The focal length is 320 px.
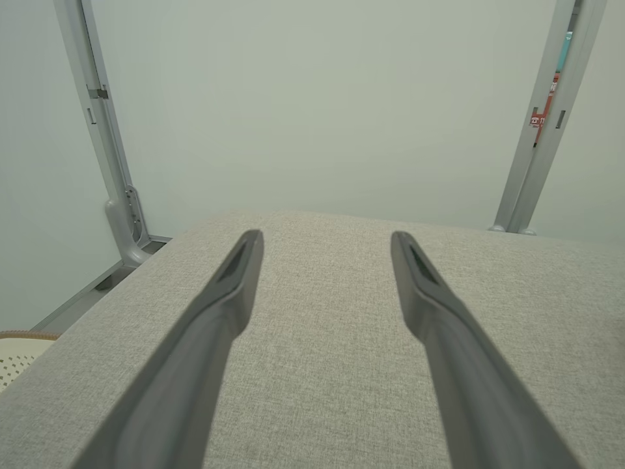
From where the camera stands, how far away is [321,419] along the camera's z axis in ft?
0.687

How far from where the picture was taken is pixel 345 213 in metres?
0.787

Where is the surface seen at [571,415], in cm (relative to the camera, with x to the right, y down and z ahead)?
(17.2, 12.1, 20.6)

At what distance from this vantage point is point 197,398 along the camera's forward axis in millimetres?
64

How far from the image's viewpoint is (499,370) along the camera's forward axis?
2.51 inches

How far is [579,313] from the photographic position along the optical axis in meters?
0.284

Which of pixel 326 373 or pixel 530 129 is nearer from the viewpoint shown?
pixel 326 373

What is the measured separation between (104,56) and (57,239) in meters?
0.438

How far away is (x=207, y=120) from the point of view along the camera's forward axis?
2.444 feet

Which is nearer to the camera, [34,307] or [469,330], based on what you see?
[469,330]

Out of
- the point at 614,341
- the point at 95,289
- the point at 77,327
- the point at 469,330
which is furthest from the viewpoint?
the point at 95,289

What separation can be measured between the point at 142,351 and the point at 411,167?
2.024 feet

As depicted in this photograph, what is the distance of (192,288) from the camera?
0.328 m

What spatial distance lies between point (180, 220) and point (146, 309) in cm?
65.1

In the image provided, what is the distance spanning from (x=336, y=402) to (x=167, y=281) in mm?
223

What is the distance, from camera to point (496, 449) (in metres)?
0.053

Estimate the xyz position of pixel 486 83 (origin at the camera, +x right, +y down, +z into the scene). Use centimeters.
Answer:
(33.4, -29.0, 59.1)

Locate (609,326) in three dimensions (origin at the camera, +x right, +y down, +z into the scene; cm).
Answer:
(26.0, 8.0, 26.9)

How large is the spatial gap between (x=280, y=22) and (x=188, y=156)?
38.9 centimetres

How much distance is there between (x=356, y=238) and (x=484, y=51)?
46.1 cm

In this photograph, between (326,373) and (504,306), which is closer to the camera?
(326,373)

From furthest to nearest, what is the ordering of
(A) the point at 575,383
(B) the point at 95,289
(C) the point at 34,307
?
(B) the point at 95,289 → (C) the point at 34,307 → (A) the point at 575,383

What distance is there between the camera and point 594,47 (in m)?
0.526
